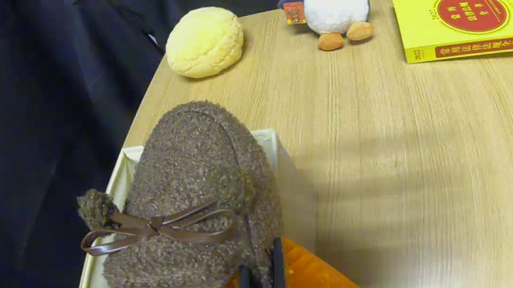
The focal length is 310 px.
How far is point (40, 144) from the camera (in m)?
0.698
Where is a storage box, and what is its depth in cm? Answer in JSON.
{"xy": [294, 214], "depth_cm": 27.6}
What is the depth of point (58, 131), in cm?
76.2
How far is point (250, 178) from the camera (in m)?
0.141
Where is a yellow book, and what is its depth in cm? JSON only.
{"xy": [465, 19], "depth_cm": 40.3}
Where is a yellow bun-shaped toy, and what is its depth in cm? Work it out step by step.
Position in the image: (203, 50)
Opposite edges: (165, 50), (242, 34)
Span in pixels = sqrt((242 - 165)^2 + (50 - 34)^2) = 79 px
Actual span: about 15.2 cm
Depth = focal length * actual span / span in pixels = 310 * 15.2 / 79 = 59.6 cm
